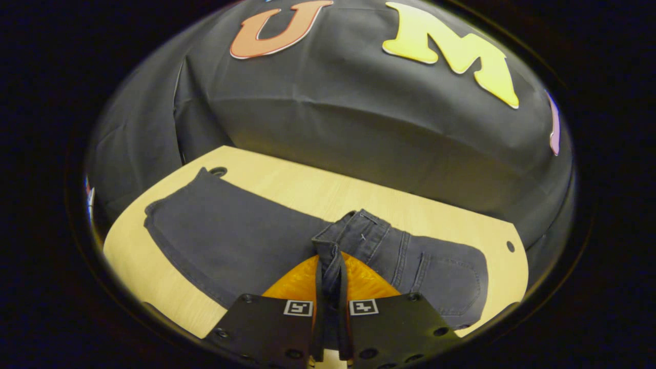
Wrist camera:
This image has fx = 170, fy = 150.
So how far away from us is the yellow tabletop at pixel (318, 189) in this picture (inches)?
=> 14.5
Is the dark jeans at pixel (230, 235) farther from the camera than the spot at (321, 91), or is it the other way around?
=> spot at (321, 91)
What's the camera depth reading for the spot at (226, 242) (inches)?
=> 7.1
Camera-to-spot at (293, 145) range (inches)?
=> 17.0
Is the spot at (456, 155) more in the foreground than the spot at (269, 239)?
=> No
